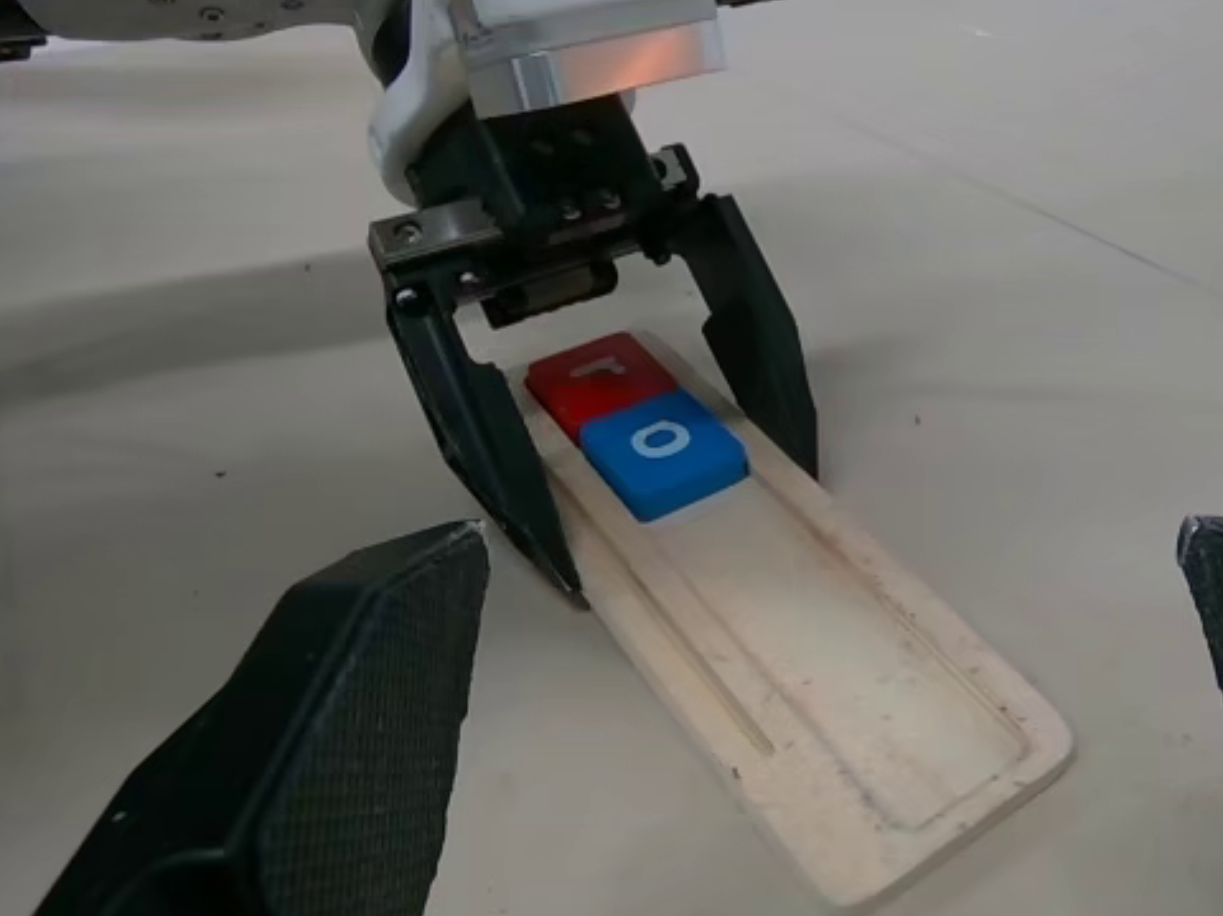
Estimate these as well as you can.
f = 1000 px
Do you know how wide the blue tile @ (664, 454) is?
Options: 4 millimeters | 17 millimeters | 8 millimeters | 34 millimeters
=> 34 millimeters
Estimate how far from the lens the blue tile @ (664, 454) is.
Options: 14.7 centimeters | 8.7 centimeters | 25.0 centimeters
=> 25.0 centimeters
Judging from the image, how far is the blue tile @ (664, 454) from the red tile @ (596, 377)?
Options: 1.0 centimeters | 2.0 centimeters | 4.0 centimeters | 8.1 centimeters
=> 4.0 centimeters
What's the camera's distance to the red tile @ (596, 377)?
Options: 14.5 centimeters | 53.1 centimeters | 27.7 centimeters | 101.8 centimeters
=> 27.7 centimeters
